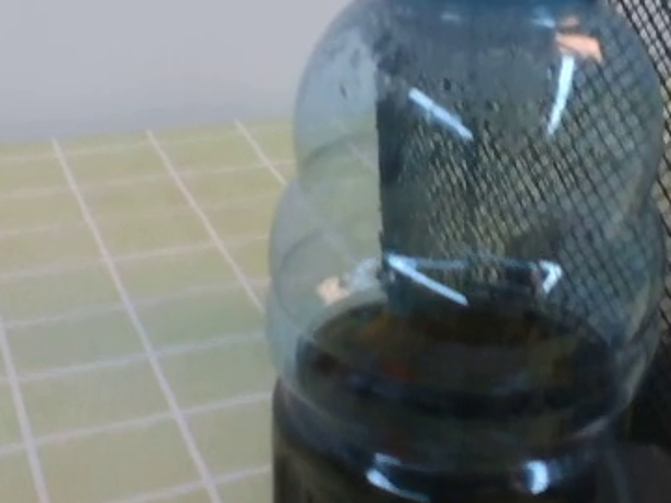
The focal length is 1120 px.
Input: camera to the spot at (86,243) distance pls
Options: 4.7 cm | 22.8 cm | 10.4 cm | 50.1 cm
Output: 50.1 cm
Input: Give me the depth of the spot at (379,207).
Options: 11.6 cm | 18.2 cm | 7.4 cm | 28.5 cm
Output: 18.2 cm
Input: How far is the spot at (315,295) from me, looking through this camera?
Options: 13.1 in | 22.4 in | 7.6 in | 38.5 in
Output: 7.6 in
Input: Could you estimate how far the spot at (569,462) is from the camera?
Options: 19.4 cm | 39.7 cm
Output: 19.4 cm
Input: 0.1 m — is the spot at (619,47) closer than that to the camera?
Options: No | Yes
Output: No
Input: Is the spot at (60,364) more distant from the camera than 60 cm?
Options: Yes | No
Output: No
